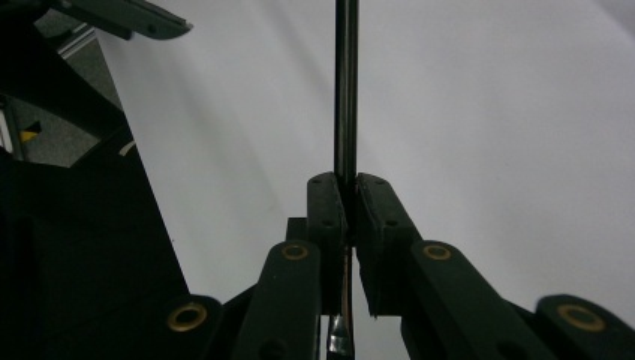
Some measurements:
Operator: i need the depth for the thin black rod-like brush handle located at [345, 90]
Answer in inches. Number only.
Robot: 3.4
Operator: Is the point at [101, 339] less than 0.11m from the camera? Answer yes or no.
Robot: no
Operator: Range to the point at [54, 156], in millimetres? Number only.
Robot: 1041
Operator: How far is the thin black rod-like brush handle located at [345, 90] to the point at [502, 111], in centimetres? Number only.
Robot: 14.2
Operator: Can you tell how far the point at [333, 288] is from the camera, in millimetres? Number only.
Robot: 79
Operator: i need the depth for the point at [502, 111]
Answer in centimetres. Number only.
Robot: 18.7
